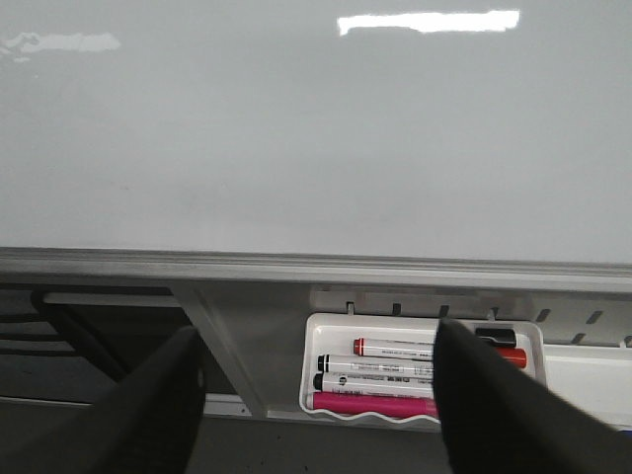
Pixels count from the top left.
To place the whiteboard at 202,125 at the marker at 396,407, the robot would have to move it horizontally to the right in the image.
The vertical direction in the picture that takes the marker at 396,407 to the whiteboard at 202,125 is up.
